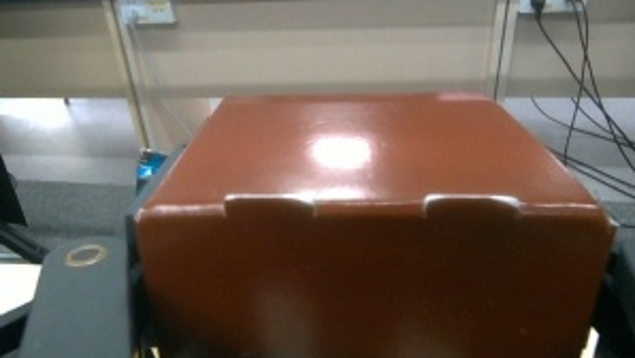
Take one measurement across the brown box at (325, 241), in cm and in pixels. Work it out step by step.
Real span ≈ 6.9 cm
Endpoints: (137, 241), (610, 241)
Span in pixels = 610 − 137 = 473 px
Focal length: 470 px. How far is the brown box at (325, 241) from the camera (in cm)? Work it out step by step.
Depth = focal length × real span / span in pixels = 470 × 6.9 / 473 = 6.9 cm
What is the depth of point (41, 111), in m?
2.29
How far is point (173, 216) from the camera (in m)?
0.07
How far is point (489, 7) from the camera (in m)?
1.29
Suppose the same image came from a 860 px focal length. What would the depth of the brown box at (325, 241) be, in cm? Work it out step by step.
Depth = focal length × real span / span in pixels = 860 × 6.9 / 473 = 12.5 cm
